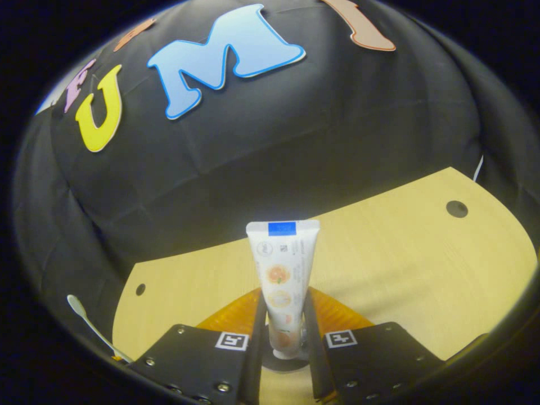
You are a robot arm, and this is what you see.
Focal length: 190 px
1. Is the toothpaste at pixel (284,276) nearer to the camera than the spot at pixel (340,172), or the other way round? Answer in a sentence.
When the spot at pixel (340,172) and the toothpaste at pixel (284,276) are compared by distance to the camera, the closer is the toothpaste at pixel (284,276).
2. Find the distance between the spot at pixel (153,147) and the camera. Answer in a sentence.
In this image, the depth of the spot at pixel (153,147) is roughly 38.4 centimeters.
3. What's the camera's distance to the spot at pixel (412,280)? Answer in a sentence.
From where the picture was taken, the spot at pixel (412,280) is about 17.5 centimeters away.
4. distance camera the spot at pixel (233,210)
Answer in a sentence.
The scene depth at the spot at pixel (233,210) is 45.5 centimeters.
5. From the camera's point of view, which is nearer: the spot at pixel (304,113) or the spot at pixel (385,255)? Answer in a sentence.
Between the spot at pixel (304,113) and the spot at pixel (385,255), the one more in the foreground is the spot at pixel (385,255).
